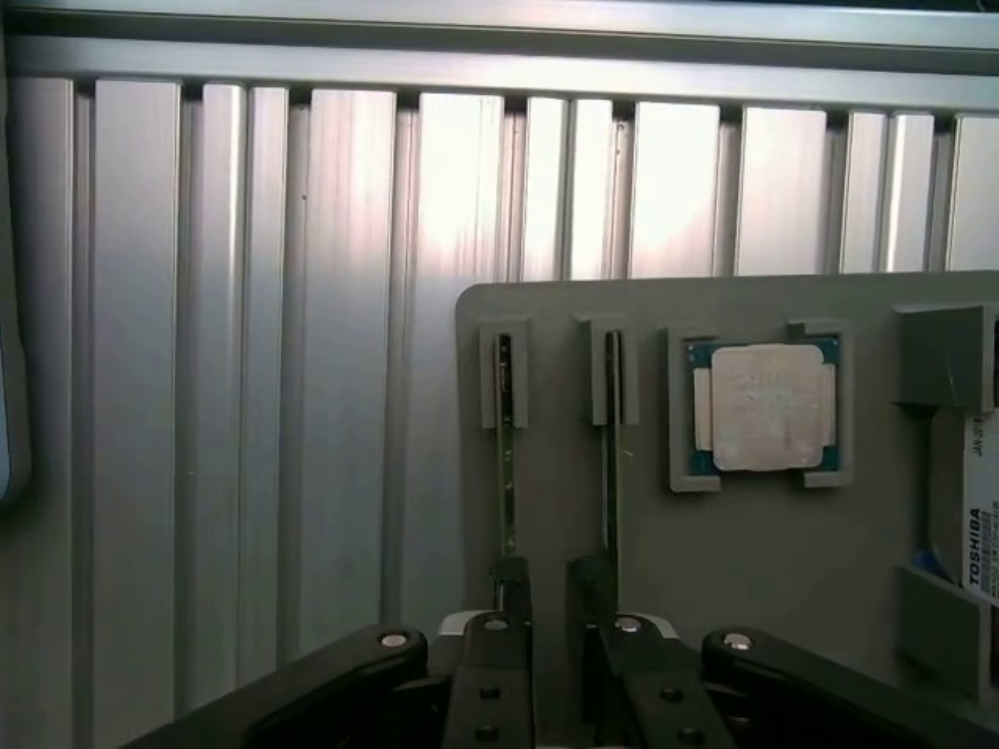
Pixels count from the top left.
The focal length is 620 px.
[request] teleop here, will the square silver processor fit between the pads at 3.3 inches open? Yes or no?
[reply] Yes.
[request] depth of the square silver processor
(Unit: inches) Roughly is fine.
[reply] Approx. 8 inches.
